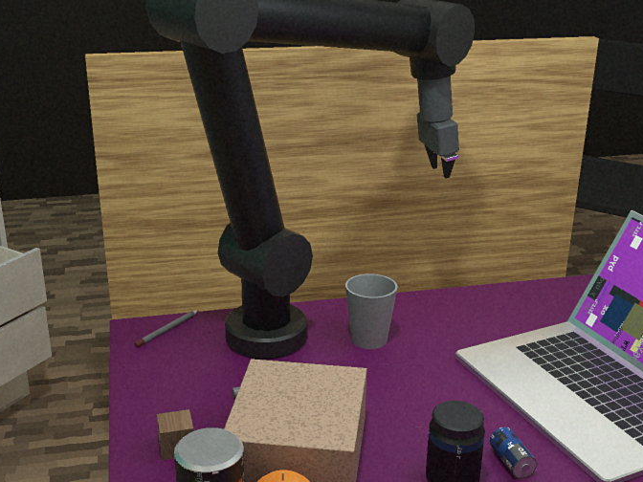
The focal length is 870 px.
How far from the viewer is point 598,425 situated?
1.14 m

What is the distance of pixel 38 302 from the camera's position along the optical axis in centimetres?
218.0

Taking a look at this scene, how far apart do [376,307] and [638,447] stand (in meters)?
0.41

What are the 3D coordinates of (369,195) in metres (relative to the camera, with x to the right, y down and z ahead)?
(0.097, -0.091, 1.745)

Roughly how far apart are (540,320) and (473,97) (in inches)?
19.99

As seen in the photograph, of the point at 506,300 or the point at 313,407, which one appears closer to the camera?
the point at 313,407

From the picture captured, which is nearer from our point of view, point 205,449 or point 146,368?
point 205,449

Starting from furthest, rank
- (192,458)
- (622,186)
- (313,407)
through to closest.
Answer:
(622,186), (313,407), (192,458)

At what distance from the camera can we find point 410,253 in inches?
71.64

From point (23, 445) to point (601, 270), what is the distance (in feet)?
5.09

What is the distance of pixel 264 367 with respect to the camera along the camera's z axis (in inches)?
44.54

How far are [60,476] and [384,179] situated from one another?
1.10 m

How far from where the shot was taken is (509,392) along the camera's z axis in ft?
3.96

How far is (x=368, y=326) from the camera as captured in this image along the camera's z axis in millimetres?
1307

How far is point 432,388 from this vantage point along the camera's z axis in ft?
4.05

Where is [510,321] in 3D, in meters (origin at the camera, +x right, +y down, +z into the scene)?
(0.306, 0.131, 1.410)

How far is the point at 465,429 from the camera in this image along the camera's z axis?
3.260 feet
